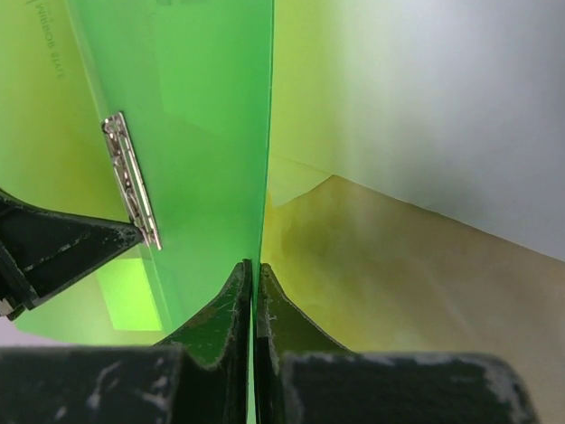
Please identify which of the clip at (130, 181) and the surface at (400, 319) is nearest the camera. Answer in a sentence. For the clip at (130, 181) versus the surface at (400, 319), closer to the camera is the surface at (400, 319).
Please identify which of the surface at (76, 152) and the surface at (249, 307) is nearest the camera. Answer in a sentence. For the surface at (76, 152) versus the surface at (249, 307), closer to the camera is the surface at (249, 307).
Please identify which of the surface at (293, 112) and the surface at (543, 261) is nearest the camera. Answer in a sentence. For the surface at (293, 112) versus the surface at (543, 261), closer to the camera is the surface at (543, 261).
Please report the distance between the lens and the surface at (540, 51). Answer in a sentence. Seen from the camera, the surface at (540, 51) lies at a depth of 2.8in.
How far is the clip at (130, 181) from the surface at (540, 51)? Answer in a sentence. The distance of the clip at (130, 181) from the surface at (540, 51) is about 10.5in.
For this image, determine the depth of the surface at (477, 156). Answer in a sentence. Relative to the camera, the surface at (477, 156) sits at a depth of 3.4in.
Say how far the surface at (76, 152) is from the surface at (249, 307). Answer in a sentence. Taking depth into account, the surface at (76, 152) and the surface at (249, 307) are 11.0in apart.
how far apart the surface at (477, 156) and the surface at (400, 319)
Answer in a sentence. A string stretched from the surface at (477, 156) to the surface at (400, 319) would measure 2.3in.
